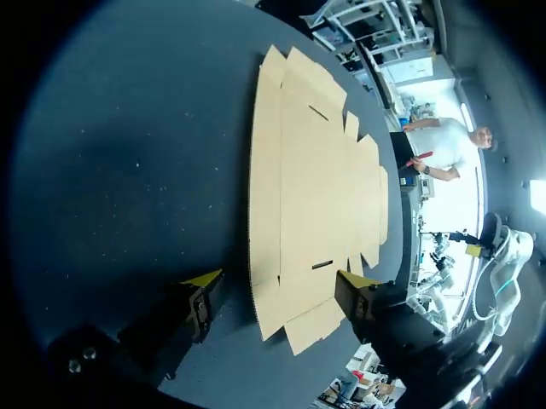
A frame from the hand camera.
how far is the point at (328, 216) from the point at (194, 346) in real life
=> Measured point to point, the point at (194, 346) and the point at (328, 216) are 19.5 cm apart.
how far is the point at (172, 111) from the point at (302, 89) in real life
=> Measured point to point, the point at (302, 89) and the point at (172, 111) are 16.9 cm apart.
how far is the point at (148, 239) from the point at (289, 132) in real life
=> Measured point to point, the point at (289, 132) and the point at (148, 239) are 15.7 cm apart.
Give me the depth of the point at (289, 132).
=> From where the picture was taken, the point at (289, 132) is about 17.1 cm away.
